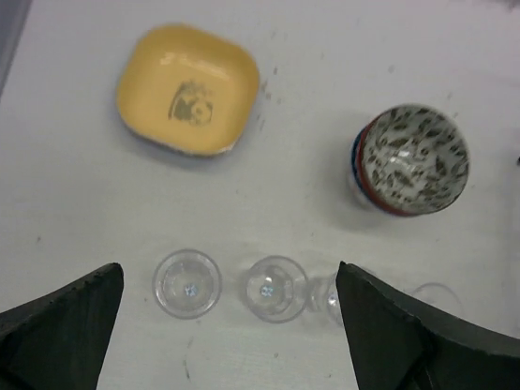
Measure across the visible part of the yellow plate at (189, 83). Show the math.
Physical size ~ 14.2 cm
Edges: (126, 65), (249, 113)
Size in the image = sqrt((249 - 126)**2 + (113 - 65)**2) = 132 px
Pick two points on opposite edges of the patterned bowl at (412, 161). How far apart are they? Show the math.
Physical size ~ 11.6 cm
Edges: (390, 207), (438, 112)
Size in the image = sqrt((438 - 390)**2 + (207 - 112)**2) = 106 px
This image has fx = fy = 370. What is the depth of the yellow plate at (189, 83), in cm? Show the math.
Distance = focal length * physical size / size in the image = 370 * 14.2 / 132 = 39.8 cm
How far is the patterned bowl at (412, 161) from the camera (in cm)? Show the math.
Distance = focal length * physical size / size in the image = 370 * 11.6 / 106 = 40.5 cm
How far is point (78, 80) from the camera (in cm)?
42.8
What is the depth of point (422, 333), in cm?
8.4
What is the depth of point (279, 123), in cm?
45.5
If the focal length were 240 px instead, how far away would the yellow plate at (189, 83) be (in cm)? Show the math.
Distance = focal length * physical size / size in the image = 240 * 14.2 / 132 = 25.8 cm
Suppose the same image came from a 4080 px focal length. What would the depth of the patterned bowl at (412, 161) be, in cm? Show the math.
Distance = focal length * physical size / size in the image = 4080 * 11.6 / 106 = 446.5 cm
